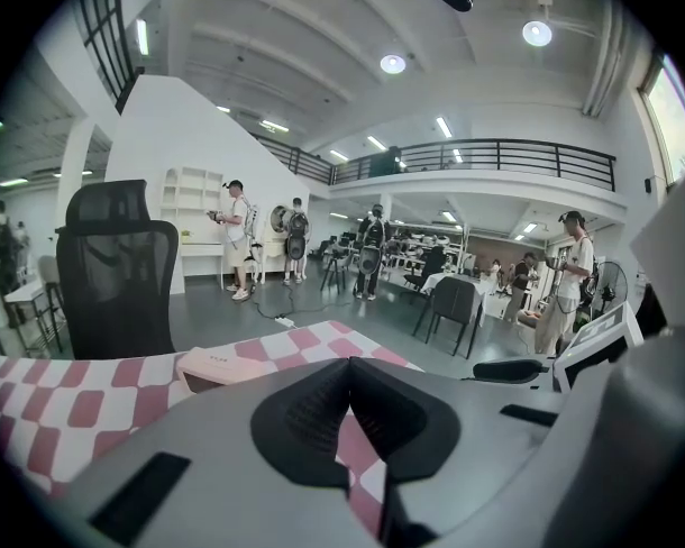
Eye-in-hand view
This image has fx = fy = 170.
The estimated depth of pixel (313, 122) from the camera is 6.0 m.
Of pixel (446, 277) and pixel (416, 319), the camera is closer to pixel (446, 277).
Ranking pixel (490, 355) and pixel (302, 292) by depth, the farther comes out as pixel (302, 292).
